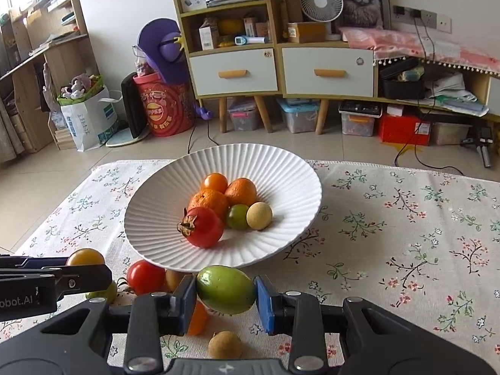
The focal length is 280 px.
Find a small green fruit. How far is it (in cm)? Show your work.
Pixel: (238, 217)
Edges: (237, 204), (237, 229)
Size in pixels = 229 − 204 = 25 px
Actual size ≈ 2.6 cm
Distance from the camera = focal length × actual size ÷ size in pixels = 280 × 2.6 ÷ 25 = 29.1 cm
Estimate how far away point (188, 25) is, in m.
0.996
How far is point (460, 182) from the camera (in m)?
0.293
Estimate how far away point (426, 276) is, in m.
0.212
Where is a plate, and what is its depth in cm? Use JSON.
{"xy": [288, 183], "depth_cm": 30.7}
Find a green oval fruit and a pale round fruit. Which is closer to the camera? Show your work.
Green oval fruit: pixel (226, 289), depth ≈ 13.3 cm
Pale round fruit: pixel (259, 216), depth ≈ 26.8 cm
Comparison: 13.3 < 26.8
Closer to the camera: green oval fruit
